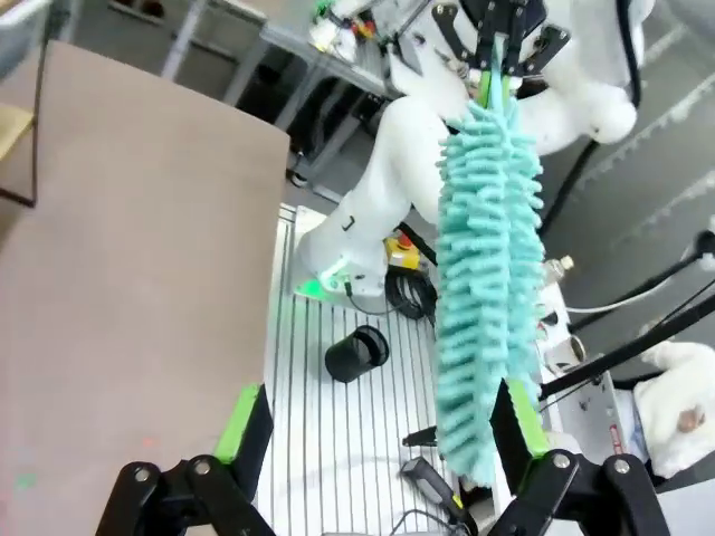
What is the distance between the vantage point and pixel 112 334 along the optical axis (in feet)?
1.48

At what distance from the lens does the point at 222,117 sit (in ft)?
2.79

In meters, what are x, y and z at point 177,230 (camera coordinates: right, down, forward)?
(-0.309, -0.096, 0.608)

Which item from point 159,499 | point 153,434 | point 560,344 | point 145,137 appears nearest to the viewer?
point 159,499

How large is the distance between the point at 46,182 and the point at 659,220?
278.4 cm

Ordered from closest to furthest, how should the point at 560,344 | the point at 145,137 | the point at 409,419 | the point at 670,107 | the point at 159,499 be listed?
the point at 159,499 < the point at 145,137 < the point at 409,419 < the point at 560,344 < the point at 670,107

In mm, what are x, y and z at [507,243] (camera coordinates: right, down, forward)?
(95, -30, 257)

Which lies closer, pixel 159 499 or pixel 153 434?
pixel 159 499

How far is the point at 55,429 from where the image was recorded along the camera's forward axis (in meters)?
0.34

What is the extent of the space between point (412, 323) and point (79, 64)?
101.5cm

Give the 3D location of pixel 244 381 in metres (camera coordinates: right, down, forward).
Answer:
(-0.172, 0.131, 0.543)

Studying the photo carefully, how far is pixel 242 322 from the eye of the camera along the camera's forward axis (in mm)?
596

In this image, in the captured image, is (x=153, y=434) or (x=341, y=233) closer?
(x=153, y=434)

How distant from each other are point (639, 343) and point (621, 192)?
240.8 cm

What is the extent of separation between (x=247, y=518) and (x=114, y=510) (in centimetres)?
3.3

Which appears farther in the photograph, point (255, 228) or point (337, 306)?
point (337, 306)

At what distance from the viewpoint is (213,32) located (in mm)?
1993

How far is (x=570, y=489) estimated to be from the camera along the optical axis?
0.08 metres

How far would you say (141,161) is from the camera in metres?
0.63

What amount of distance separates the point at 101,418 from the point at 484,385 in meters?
0.43

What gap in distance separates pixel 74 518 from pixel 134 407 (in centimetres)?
16.4

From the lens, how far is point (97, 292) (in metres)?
0.47

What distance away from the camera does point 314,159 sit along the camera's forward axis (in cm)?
220.2
